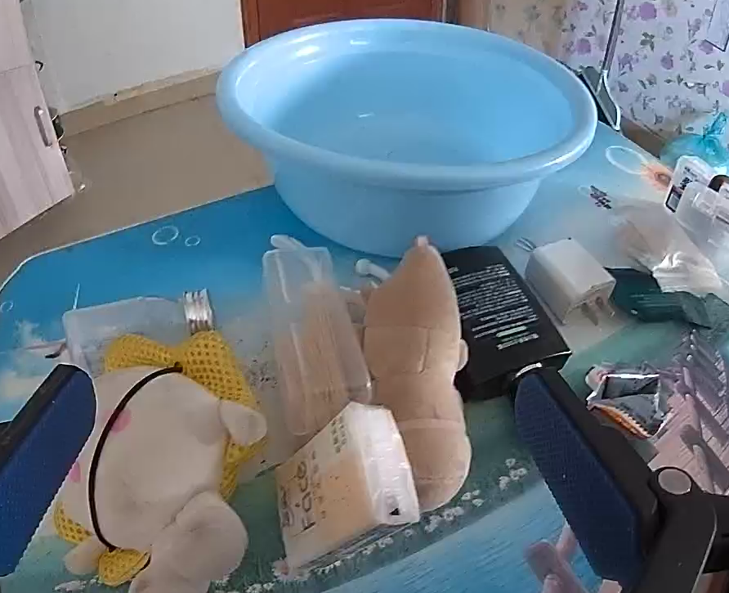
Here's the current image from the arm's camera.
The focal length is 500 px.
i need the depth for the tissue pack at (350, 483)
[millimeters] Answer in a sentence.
From the viewpoint of this photo, the tissue pack at (350, 483) is 162 mm away.

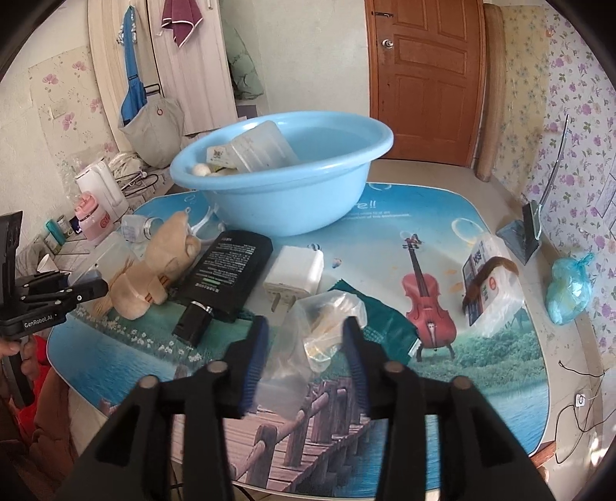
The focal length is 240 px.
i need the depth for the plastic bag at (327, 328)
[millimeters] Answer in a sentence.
From the viewpoint of this photo, the plastic bag at (327, 328) is 126 mm away.

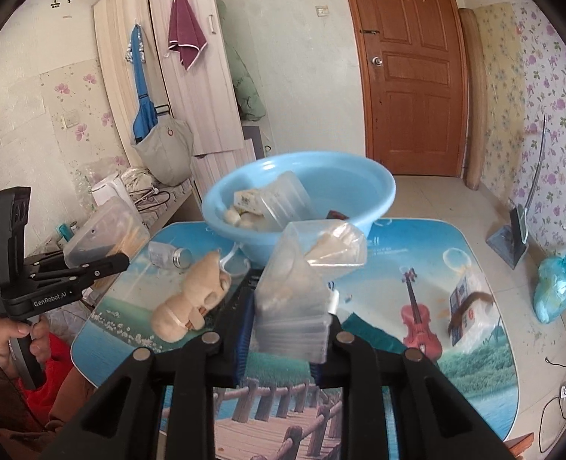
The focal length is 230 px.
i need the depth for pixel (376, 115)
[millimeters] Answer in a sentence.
From the viewpoint of this photo, pixel (376, 115) is 1373 mm away.

